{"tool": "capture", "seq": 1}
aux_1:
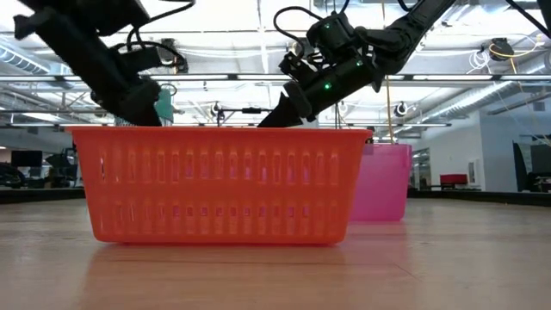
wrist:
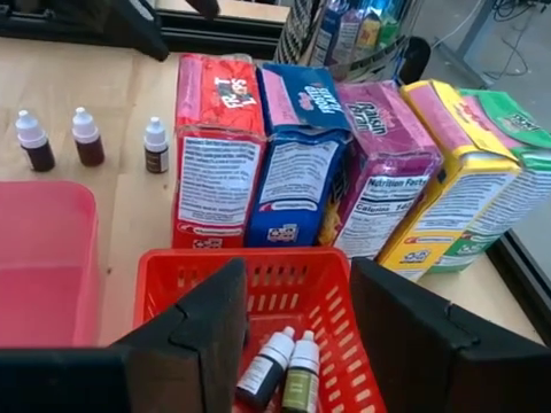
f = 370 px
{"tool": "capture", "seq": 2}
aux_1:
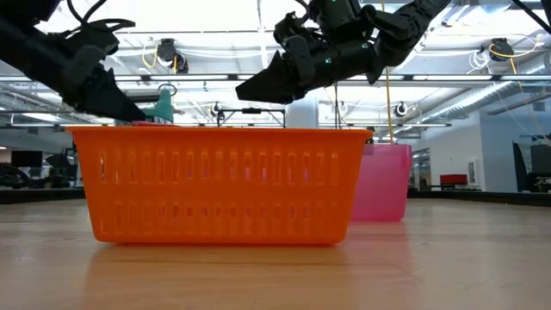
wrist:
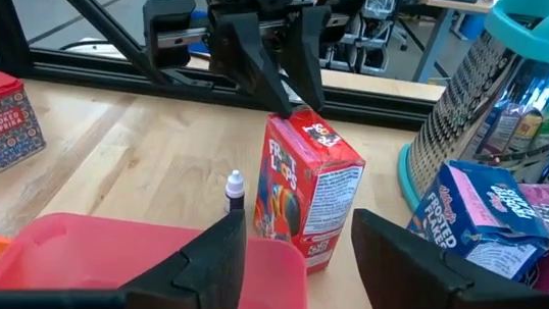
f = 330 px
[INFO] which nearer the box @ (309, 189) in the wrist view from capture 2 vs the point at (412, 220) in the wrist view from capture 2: The box @ (309, 189) in the wrist view from capture 2.
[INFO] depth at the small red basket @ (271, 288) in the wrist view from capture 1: 22.1 centimetres.
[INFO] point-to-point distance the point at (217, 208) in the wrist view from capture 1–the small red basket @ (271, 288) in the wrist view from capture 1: 6.2 centimetres.
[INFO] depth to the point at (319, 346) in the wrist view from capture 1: 21.9 centimetres.
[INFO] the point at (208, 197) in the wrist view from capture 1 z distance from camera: 18.9 centimetres.
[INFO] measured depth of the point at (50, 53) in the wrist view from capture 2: 50.7 centimetres.
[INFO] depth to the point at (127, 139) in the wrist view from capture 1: 32.4 centimetres.
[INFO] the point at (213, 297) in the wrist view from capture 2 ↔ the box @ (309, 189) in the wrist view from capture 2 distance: 15.0 centimetres.
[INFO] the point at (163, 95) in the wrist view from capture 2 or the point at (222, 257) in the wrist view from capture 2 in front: The point at (222, 257) in the wrist view from capture 2.
